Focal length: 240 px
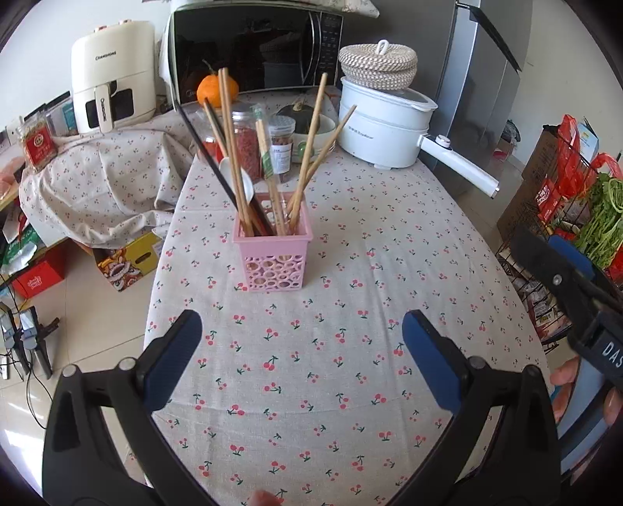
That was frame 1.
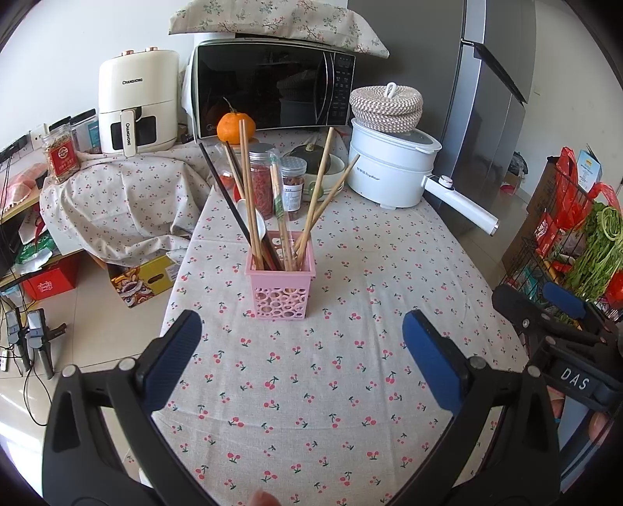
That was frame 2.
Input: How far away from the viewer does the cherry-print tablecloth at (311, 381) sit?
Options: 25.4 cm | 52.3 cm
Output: 25.4 cm
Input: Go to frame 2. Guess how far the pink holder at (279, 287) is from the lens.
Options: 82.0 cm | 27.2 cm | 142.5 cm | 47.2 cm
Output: 27.2 cm
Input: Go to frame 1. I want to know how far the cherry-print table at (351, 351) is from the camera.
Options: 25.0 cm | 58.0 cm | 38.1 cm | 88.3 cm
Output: 25.0 cm
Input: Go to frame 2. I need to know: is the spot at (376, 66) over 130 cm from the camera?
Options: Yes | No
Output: No
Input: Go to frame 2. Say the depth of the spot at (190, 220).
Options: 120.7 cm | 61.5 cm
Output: 61.5 cm
